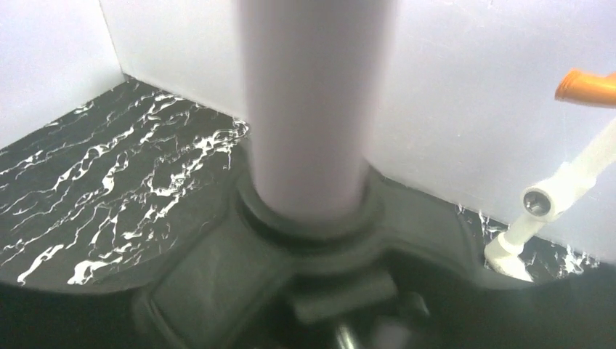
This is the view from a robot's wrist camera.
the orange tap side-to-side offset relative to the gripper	Right: 185 millimeters
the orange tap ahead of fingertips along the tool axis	91 millimeters
